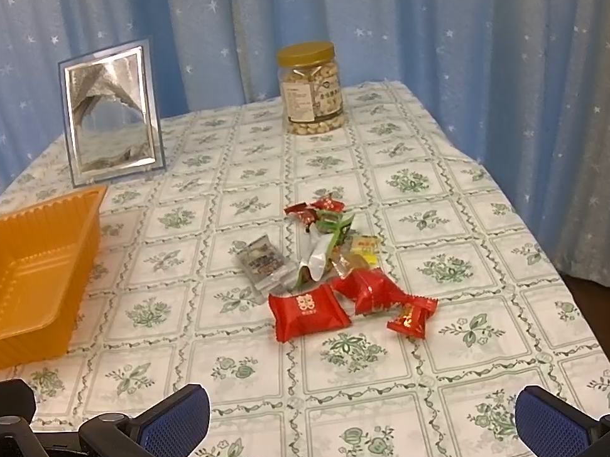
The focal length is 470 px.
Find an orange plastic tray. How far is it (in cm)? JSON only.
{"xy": [5, 308], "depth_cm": 46.3}
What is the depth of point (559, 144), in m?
1.185
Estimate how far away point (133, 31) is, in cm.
83.8
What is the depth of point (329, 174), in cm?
62.4
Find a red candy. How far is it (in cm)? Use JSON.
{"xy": [313, 311], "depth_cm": 39.8}
